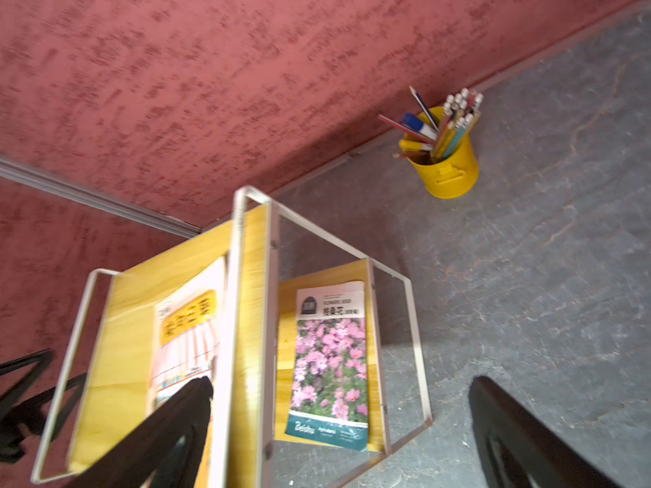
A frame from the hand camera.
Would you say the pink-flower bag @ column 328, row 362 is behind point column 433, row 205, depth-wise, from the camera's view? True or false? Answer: false
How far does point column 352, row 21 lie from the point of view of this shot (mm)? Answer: ~415 mm
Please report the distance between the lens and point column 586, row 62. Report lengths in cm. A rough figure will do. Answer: ~40 cm
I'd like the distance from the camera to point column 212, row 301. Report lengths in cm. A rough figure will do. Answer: ~23 cm
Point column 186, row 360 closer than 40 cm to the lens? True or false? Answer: true
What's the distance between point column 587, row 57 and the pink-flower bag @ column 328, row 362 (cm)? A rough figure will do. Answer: ~58 cm
